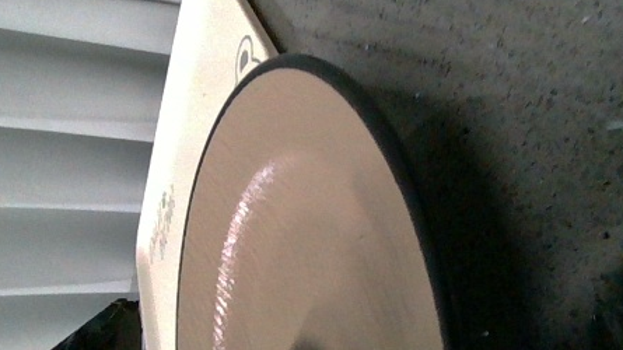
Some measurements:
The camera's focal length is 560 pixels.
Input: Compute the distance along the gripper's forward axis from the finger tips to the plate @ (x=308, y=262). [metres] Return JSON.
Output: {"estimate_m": 0.104}
